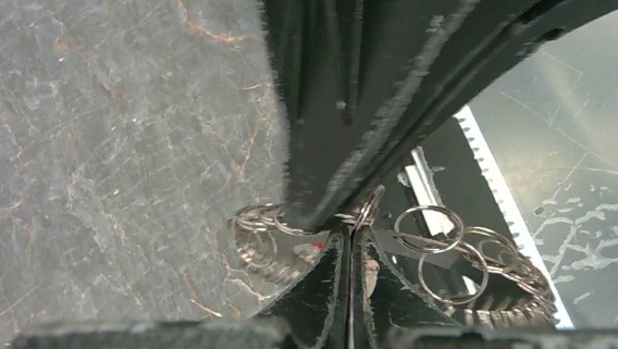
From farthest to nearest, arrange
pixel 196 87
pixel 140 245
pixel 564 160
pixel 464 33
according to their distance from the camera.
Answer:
1. pixel 196 87
2. pixel 140 245
3. pixel 564 160
4. pixel 464 33

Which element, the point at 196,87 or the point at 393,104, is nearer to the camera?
the point at 393,104

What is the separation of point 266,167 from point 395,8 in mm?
368

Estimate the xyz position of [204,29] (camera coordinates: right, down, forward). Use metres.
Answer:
(-0.116, -0.162, 0.542)

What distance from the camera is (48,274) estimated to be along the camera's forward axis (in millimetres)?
476

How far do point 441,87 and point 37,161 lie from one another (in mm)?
527

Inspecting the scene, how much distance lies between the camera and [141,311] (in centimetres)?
44.3

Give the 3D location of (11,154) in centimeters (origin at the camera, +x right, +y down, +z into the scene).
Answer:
(-31.5, -2.1, 53.5)

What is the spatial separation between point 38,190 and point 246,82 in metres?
0.240

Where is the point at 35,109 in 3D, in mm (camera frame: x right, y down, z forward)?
(-299, -72, 550)

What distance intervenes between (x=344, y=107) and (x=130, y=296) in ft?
1.302

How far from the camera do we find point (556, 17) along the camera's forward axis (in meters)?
0.094

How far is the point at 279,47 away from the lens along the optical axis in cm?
12.6

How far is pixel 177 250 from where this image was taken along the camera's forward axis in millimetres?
455

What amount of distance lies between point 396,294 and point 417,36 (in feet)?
0.176

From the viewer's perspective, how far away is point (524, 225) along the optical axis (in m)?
0.391

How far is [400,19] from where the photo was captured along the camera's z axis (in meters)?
0.102

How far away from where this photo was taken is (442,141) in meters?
0.433

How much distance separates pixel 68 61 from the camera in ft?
1.854

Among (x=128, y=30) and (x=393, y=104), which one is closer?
(x=393, y=104)

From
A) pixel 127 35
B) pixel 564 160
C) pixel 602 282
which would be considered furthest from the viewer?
pixel 127 35

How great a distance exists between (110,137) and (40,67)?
0.140 m

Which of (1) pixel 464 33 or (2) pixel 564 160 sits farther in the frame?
(2) pixel 564 160
